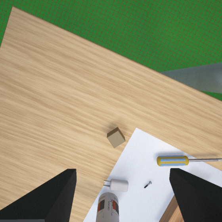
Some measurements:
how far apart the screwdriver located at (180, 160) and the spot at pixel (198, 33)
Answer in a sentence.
It's about 1035 millimeters.

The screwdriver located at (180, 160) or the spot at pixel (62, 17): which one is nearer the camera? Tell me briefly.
the screwdriver located at (180, 160)

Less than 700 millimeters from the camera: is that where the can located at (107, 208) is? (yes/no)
yes

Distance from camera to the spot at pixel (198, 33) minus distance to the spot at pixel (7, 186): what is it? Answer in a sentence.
The spot at pixel (198, 33) is 668 millimeters farther back.

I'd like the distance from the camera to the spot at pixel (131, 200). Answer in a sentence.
The spot at pixel (131, 200) sits about 449 millimeters away.

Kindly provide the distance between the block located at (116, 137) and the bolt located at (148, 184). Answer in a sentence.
I'd say 160 millimeters.

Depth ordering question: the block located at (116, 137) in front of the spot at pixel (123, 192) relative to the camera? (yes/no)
yes

